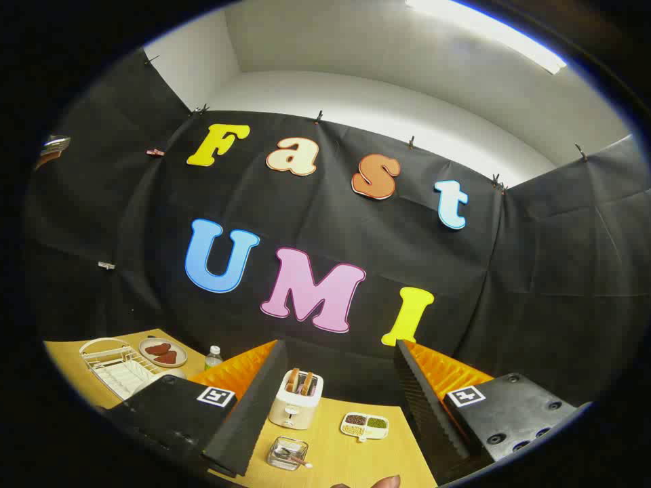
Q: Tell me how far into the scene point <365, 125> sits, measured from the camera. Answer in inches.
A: 46.1 inches.
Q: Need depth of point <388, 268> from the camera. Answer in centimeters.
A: 82.1 centimeters.
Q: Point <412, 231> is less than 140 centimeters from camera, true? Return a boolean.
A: True
